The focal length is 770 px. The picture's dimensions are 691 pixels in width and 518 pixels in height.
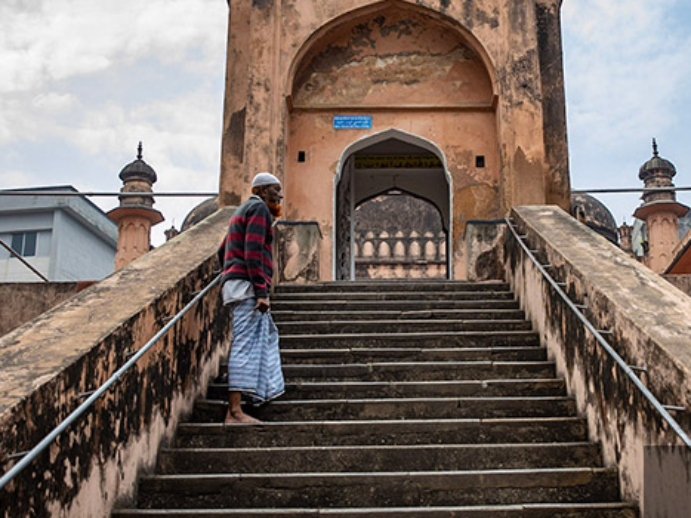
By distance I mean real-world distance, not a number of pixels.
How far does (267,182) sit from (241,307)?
92 centimetres

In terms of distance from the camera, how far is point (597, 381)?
4.43 metres

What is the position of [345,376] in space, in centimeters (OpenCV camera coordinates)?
(0, 85, 557)

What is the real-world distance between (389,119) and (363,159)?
3.30 metres

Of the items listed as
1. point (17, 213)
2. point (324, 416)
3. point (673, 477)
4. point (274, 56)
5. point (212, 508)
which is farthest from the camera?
point (17, 213)

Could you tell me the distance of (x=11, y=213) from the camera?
28.2 metres

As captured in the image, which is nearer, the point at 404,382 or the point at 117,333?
the point at 117,333

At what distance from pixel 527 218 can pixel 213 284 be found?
3.24 meters

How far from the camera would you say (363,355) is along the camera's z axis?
590 centimetres

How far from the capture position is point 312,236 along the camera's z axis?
8.96 meters

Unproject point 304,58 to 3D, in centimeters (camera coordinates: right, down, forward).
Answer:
(-59, -293, 1152)

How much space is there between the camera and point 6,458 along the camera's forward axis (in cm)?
314

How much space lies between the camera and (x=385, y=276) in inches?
1001

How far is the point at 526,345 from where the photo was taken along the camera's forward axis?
6.06 metres

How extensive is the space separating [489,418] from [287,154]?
721cm

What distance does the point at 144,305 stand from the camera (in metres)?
4.59

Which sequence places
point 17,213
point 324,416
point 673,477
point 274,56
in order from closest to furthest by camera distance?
point 673,477, point 324,416, point 274,56, point 17,213

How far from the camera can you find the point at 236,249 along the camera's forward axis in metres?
5.25

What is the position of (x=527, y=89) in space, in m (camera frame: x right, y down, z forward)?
(2.58, -2.41, 10.84)

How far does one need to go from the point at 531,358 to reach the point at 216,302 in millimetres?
2419

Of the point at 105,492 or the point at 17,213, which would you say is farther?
the point at 17,213

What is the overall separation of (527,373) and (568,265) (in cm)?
83

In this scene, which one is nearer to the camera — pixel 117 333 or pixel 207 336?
pixel 117 333
